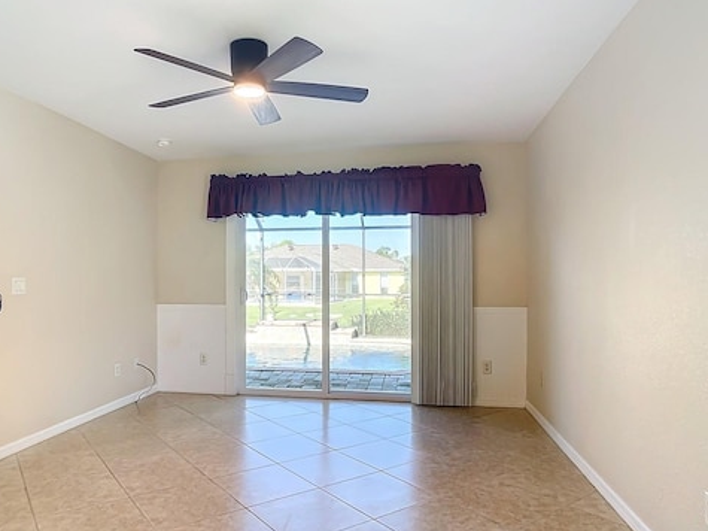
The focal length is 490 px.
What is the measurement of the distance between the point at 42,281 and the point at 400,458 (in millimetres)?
2771

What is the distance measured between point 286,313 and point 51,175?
2.41 metres

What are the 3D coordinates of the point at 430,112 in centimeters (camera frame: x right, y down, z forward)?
(55, -114, 378)

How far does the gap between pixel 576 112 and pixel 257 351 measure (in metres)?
3.43

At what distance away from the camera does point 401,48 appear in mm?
2709

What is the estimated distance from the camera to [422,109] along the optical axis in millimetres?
3709

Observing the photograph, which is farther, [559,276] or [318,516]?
[559,276]

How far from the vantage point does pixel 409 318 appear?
4.75 m

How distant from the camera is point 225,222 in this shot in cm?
486

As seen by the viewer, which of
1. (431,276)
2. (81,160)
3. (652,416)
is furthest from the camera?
(431,276)

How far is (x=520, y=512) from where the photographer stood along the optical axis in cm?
255

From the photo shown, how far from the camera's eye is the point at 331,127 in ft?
13.3

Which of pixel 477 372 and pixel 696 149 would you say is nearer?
pixel 696 149

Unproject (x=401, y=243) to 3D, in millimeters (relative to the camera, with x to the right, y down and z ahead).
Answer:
(440, -205, 4786)

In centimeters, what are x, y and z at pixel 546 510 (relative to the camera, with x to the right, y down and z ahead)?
(95, 123, 257)

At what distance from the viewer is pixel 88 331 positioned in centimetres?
384

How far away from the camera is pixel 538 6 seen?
2.35 m

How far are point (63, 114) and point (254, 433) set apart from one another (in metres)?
2.79

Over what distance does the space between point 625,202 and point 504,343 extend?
2.37m

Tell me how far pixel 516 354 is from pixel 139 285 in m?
3.57

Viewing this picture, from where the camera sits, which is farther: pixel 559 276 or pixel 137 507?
pixel 559 276

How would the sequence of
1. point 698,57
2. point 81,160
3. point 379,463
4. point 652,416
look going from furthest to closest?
point 81,160, point 379,463, point 652,416, point 698,57

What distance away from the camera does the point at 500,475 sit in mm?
3015
